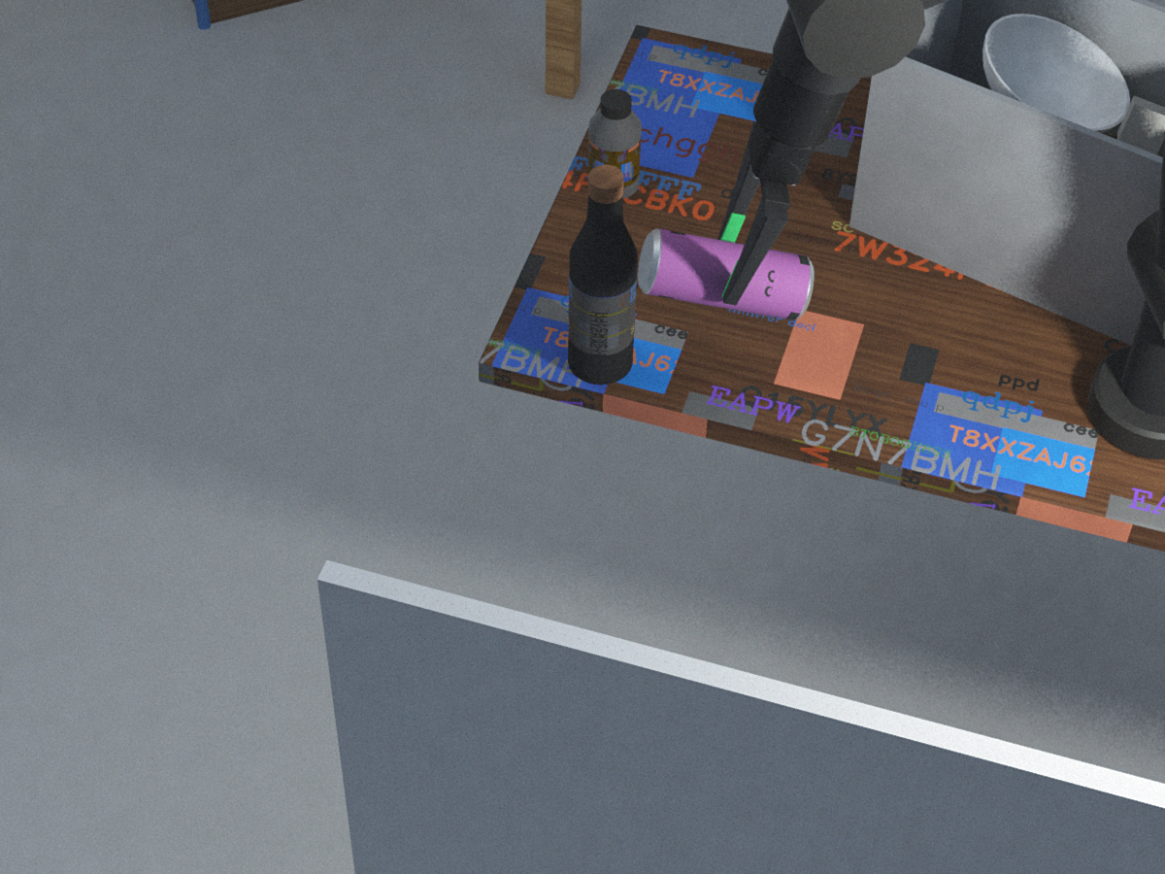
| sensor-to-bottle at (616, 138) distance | 7.0 ft |
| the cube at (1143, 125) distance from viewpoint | 6.5 ft |
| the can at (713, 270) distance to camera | 5.7 ft |
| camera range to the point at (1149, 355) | 6.3 ft |
